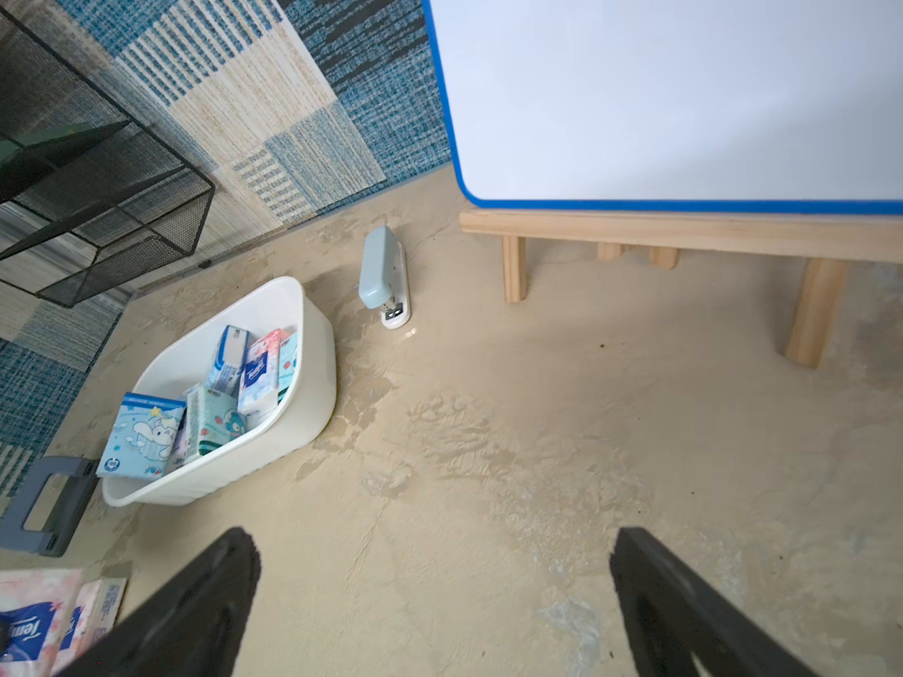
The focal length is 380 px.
Input: Relative to the light blue stapler, is a leftward gripper move in the camera view a move away from or toward it?
Output: toward
Input: Shifting the gripper to the camera's right: is that moving closer to the light blue stapler?
Output: no
